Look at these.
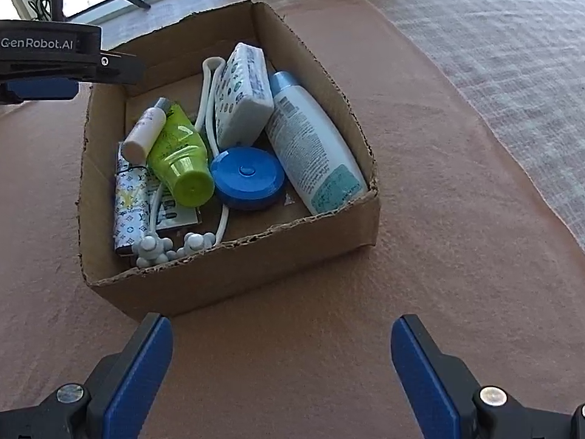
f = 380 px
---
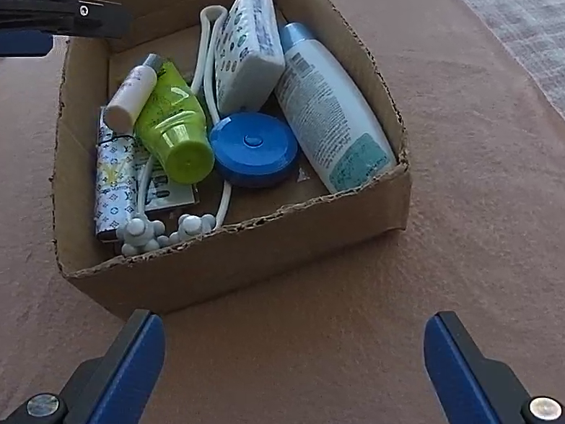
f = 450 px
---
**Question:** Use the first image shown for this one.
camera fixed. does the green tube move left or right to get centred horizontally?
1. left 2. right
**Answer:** 2. right

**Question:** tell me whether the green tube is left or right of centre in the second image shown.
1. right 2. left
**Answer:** 2. left

